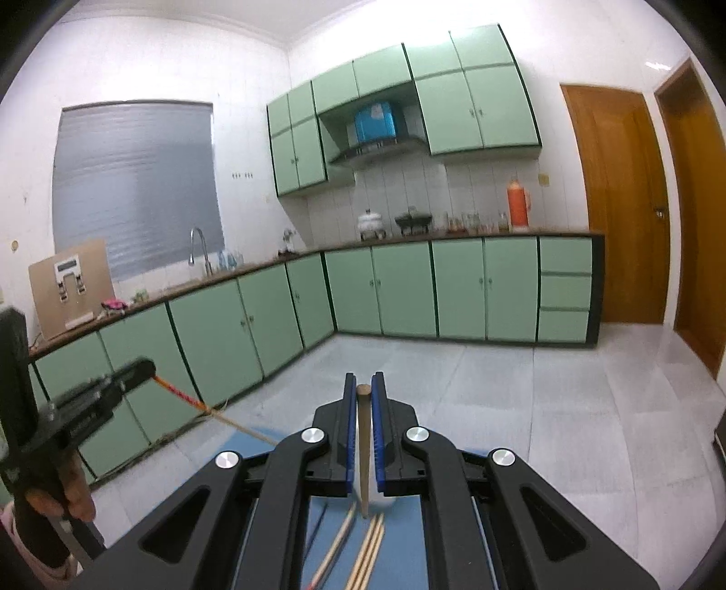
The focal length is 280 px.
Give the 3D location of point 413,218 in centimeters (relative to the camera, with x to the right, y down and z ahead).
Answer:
(38.8, -69.1, 204.0)

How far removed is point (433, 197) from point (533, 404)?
181.2 cm

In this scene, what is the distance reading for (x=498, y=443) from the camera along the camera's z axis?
989mm

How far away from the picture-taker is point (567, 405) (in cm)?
105.7

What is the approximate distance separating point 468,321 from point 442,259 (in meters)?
0.469

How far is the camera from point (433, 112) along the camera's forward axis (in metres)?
1.559

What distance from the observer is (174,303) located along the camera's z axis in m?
1.264

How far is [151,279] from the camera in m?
1.536

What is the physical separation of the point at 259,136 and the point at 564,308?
2.992 metres

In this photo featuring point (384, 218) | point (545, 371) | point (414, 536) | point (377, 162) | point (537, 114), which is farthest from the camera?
point (384, 218)

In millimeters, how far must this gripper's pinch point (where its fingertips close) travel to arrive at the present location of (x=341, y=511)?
360

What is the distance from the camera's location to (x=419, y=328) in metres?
2.093

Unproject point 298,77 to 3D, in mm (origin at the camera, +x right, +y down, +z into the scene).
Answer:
(-764, -2736, 2386)

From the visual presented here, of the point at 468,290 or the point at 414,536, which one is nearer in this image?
the point at 414,536

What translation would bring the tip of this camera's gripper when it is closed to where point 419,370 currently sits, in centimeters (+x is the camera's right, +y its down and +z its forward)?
(35.3, 35.1, 158.1)

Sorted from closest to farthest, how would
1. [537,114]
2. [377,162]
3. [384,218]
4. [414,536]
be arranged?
1. [414,536]
2. [537,114]
3. [377,162]
4. [384,218]

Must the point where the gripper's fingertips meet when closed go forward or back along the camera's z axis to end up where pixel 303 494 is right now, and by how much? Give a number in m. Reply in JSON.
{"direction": "back", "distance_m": 0.068}

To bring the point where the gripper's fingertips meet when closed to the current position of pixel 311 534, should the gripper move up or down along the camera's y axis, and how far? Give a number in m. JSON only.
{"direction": "down", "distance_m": 0.298}

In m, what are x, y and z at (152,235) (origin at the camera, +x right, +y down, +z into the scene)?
(-1.498, -0.522, 1.516)

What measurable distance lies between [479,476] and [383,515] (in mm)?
379

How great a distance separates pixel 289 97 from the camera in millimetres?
2062

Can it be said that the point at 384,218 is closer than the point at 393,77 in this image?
No

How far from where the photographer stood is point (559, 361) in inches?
56.28

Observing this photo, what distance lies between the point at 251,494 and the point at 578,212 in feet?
8.094

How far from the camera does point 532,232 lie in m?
1.443

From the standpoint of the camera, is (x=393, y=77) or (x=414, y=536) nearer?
(x=414, y=536)

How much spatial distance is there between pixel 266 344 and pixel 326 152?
1681mm
